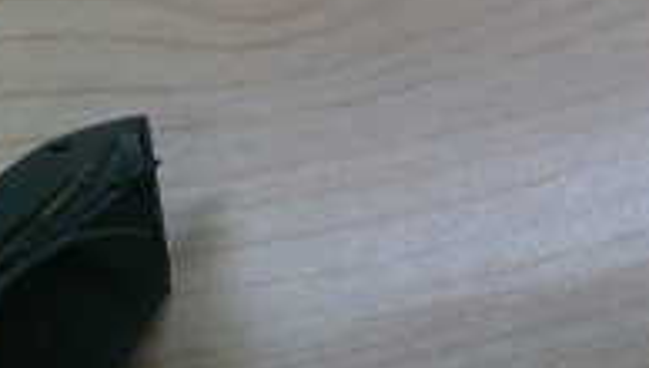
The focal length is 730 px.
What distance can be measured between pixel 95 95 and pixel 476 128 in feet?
0.20

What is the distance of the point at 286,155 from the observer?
4.36 inches

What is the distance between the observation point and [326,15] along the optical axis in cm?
11.8

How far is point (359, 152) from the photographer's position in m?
0.11

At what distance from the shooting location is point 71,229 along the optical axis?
0.07m

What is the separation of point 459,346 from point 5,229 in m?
0.06

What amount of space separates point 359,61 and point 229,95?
0.02 metres

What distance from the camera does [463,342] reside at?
97 mm

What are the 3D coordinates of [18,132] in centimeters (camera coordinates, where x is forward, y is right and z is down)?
(12.0, -4.6, -0.8)

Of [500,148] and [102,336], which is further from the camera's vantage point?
[500,148]

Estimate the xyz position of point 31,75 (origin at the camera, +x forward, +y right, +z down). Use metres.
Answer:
(0.123, -0.046, -0.018)

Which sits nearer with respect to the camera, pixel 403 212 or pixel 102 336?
pixel 102 336

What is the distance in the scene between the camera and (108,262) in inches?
3.21

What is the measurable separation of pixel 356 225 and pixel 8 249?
0.05 metres

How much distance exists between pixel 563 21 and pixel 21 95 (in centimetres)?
8.6

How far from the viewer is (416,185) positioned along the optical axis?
0.10 m

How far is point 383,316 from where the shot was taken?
100mm

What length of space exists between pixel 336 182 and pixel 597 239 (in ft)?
0.13

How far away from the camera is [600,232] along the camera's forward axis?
3.87 inches

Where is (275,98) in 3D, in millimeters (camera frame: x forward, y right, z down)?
(114, -7, -13)
